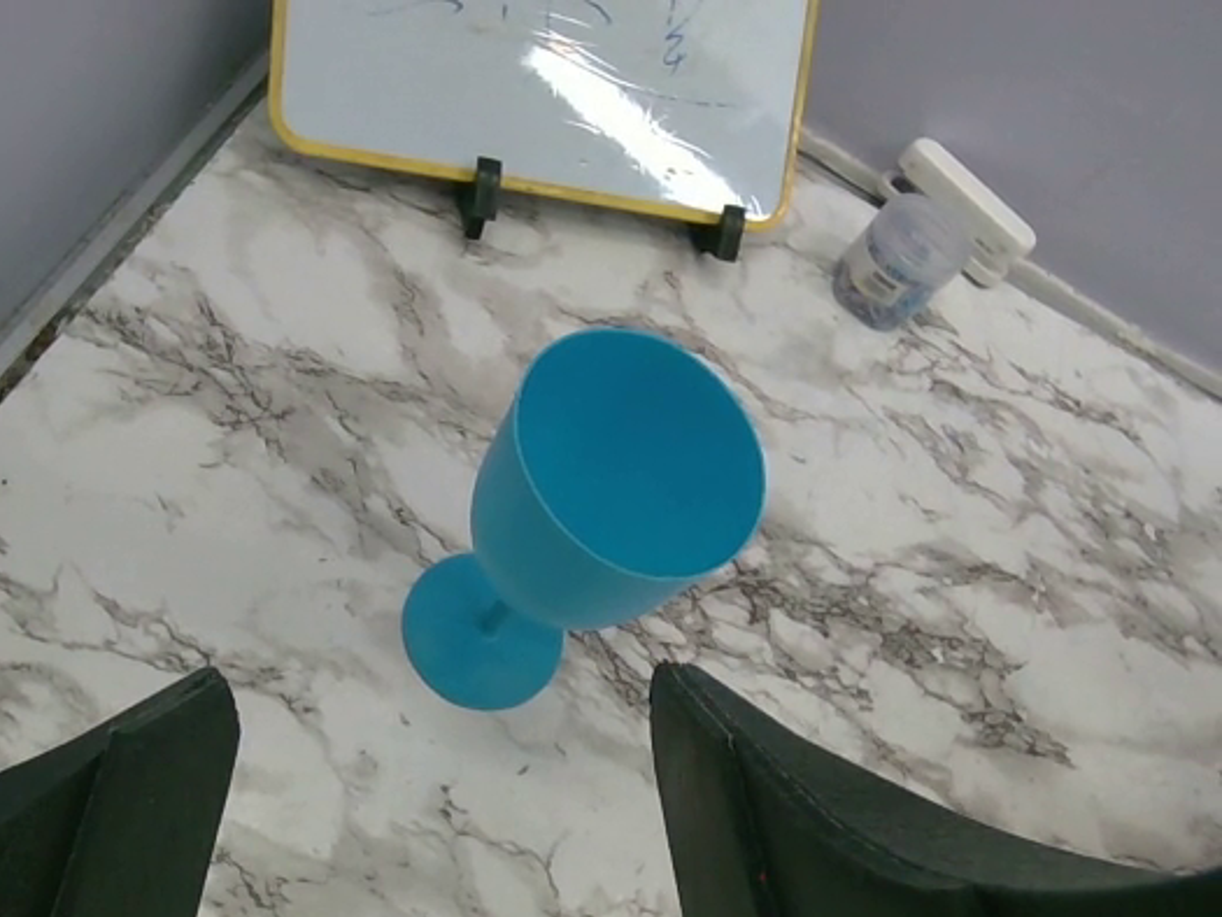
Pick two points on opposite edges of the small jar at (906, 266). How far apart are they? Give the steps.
Physical span ≈ 5.3 cm
Edge pixels: (865, 231), (934, 290)
Span in pixels = √((934 - 865)² + (290 - 231)²) = 91 px
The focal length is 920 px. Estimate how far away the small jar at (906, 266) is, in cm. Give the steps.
Distance from the camera = focal length × physical span / span in pixels = 920 × 5.3 / 91 = 53.6 cm
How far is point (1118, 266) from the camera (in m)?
0.622
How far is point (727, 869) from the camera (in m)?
0.105
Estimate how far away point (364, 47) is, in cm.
45.3
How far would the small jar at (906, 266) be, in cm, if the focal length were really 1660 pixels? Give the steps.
Distance from the camera = focal length × physical span / span in pixels = 1660 × 5.3 / 91 = 96.7 cm
